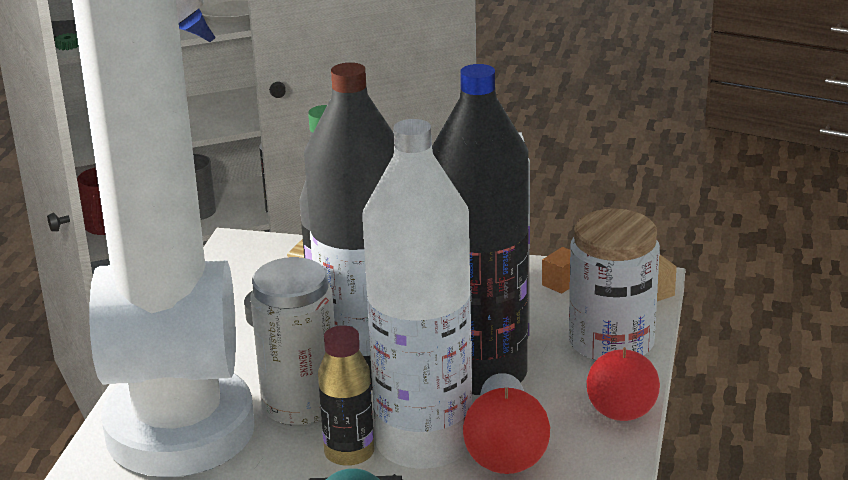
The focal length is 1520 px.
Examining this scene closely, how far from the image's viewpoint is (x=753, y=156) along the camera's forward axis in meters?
3.260

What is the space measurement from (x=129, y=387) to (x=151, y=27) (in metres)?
0.346

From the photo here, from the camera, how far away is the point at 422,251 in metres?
1.227

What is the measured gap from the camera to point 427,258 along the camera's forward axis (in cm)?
123.1

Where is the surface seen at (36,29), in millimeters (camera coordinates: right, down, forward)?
(-514, -279, 2020)

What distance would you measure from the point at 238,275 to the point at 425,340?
1.361ft

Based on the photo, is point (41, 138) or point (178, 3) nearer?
point (178, 3)

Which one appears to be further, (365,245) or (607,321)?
(607,321)

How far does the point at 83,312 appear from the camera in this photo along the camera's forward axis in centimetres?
225.0

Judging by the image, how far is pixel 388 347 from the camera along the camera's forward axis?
1.284m

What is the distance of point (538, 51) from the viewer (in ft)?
12.423

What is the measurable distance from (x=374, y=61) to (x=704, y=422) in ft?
2.656

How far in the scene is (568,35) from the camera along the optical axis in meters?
3.869

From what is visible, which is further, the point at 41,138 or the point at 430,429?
the point at 41,138

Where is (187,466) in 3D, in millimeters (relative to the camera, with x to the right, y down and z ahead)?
(-206, 198, 1329)

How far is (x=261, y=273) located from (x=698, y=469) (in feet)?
3.918

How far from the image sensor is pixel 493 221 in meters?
1.337
